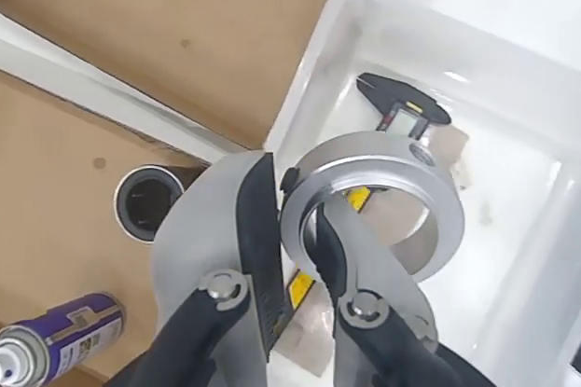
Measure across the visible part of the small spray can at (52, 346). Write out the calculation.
Physical span ≈ 4.0 cm
Endpoints: (40, 316), (63, 373)
Apparent span = √((63 − 40)² + (373 − 316)²) = 61 px
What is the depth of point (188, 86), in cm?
35.2
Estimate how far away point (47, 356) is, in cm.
27.1
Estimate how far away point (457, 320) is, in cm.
32.6
